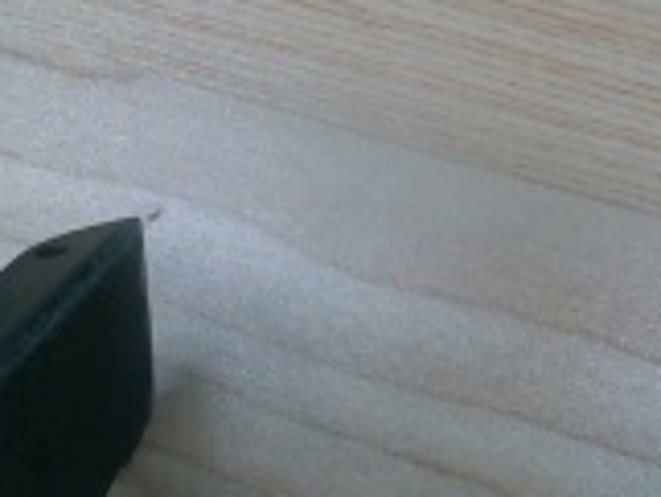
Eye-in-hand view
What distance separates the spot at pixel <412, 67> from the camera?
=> 4.8 inches.
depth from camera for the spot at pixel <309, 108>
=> 4.8 inches.
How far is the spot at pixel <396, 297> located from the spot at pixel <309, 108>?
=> 1.2 inches.
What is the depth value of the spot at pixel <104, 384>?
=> 3.2 inches.
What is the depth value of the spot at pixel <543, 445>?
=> 3.8 inches.
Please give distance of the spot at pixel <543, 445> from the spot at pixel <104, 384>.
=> 1.9 inches.
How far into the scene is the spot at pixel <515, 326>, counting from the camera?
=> 4.1 inches.
